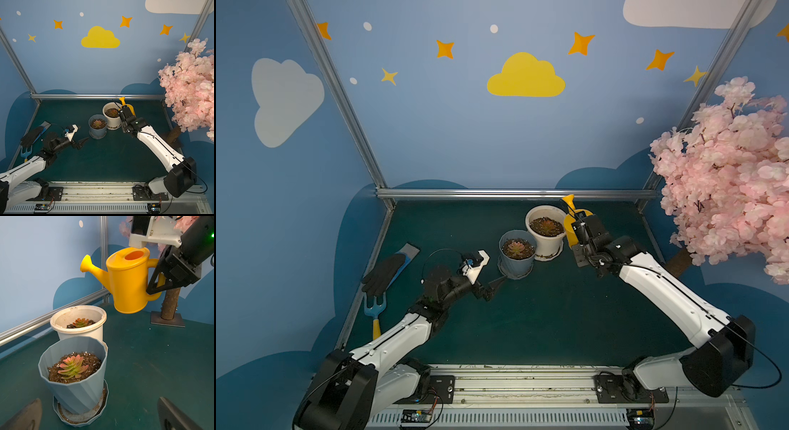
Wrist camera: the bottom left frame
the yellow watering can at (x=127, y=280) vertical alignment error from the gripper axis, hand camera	6 centimeters up
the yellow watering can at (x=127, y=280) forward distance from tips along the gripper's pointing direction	22 centimeters
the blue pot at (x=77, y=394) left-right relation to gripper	left
